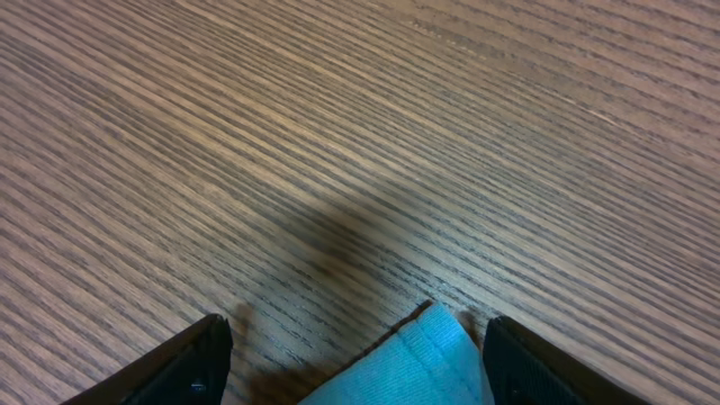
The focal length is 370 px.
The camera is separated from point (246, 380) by 0.106 m.
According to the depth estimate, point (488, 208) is 0.121 m from the camera.
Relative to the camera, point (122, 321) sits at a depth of 0.110 m.
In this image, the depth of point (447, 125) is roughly 0.128 m.
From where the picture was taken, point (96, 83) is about 0.131 m away.
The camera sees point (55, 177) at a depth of 0.122 m.
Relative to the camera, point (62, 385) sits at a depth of 0.105 m.
